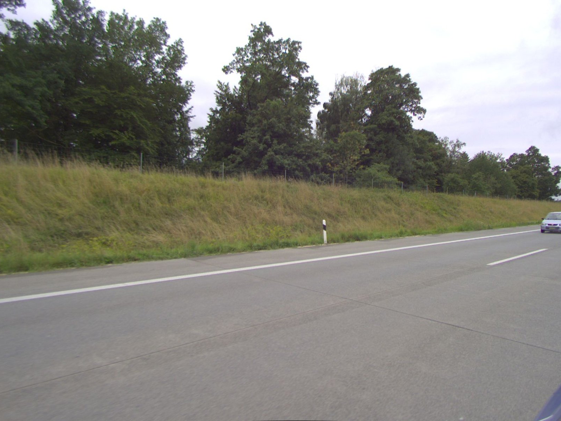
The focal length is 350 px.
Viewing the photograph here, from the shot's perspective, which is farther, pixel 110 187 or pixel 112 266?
pixel 110 187

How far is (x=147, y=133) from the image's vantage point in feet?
127

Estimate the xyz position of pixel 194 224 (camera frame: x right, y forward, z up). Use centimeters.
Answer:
(-393, 1619, -62)

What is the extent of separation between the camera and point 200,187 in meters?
19.4

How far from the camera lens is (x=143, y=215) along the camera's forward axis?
51.4 feet

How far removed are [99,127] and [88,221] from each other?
89.9ft

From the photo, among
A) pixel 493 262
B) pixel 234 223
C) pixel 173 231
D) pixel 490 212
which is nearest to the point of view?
pixel 493 262

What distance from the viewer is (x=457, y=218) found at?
32.2m

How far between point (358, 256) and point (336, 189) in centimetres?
1723

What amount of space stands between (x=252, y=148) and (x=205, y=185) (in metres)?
13.3

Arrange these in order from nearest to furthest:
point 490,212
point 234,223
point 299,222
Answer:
point 234,223 → point 299,222 → point 490,212

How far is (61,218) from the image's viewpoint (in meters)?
13.8

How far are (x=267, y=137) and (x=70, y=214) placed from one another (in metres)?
21.1

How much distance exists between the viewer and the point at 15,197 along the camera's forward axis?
13.8 metres

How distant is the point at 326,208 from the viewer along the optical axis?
23483 millimetres

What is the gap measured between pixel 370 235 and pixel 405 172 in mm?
29961

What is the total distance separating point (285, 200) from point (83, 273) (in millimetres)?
14642

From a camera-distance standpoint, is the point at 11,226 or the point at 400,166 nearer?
the point at 11,226

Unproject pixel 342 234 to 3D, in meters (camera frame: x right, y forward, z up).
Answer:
(3.13, 17.52, -1.16)

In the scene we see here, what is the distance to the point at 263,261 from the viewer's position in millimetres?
9816

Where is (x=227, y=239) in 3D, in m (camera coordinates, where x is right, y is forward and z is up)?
(-2.43, 16.17, -1.28)

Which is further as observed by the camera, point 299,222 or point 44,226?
point 299,222

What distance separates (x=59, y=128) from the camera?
4045 cm
